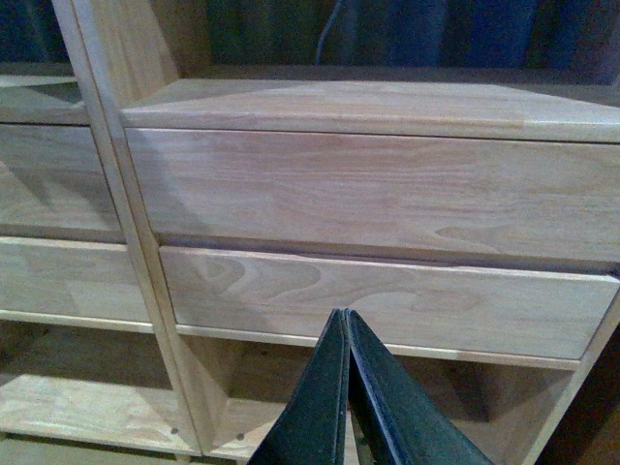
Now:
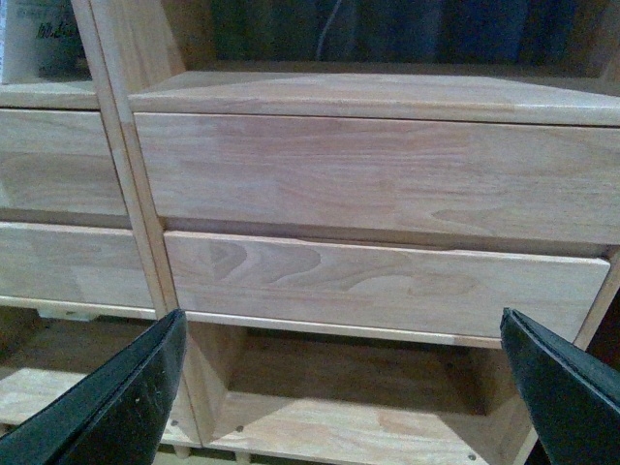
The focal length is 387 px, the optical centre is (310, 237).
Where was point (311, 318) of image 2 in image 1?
[311, 333]
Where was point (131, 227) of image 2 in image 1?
[125, 242]
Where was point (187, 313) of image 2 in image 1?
[185, 327]
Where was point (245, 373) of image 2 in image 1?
[246, 379]
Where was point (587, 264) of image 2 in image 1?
[596, 282]
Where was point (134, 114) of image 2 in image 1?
[125, 130]
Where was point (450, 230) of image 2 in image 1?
[455, 247]
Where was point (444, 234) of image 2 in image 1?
[448, 251]
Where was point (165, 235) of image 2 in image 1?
[160, 251]
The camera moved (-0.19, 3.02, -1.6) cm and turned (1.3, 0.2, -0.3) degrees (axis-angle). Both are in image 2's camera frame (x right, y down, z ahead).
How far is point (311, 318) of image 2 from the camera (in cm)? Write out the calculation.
Match in image 1: (311, 333)
Lens distortion: small
Corrected for the turn = (311, 333) rotated by (-1.3, -0.2, 0.3) degrees = (309, 342)
Parallax in y = 342 - 318 = 24 px
Pixels from centre = 342 - 237 = 105 px
Depth = (focal length * move down - pixels from centre * move ahead) / parallax = (387 * 3.02 - 105 * (-1.6)) / 24 = (1168.74 - (-168)) / 24 = 1336.74 / 24 = 55.7 cm
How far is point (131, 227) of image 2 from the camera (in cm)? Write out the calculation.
Match in image 1: (125, 242)
Lens distortion: small
Corrected for the turn = (125, 242) rotated by (-1.3, -0.2, 0.3) degrees = (123, 250)
Parallax in y = 250 - 227 = 23 px
Pixels from centre = 250 - 237 = 13 px
Depth = (focal length * move down - pixels from centre * move ahead) / parallax = (387 * 3.02 - 13 * (-1.6)) / 23 = (1168.74 - (-20.8)) / 23 = 1189.54 / 23 = 51.7 cm
